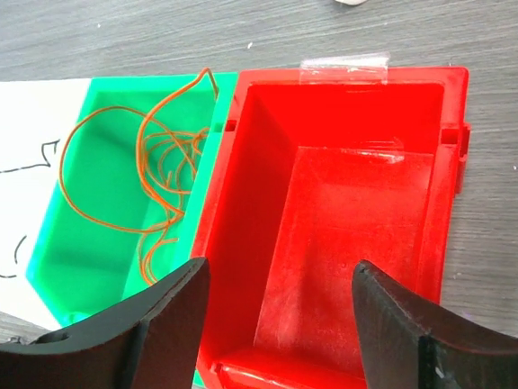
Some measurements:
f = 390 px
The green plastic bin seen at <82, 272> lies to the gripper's left.
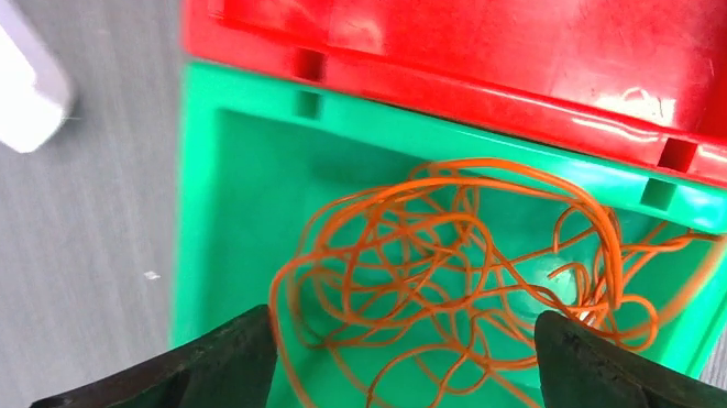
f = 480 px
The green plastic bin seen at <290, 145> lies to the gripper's left.
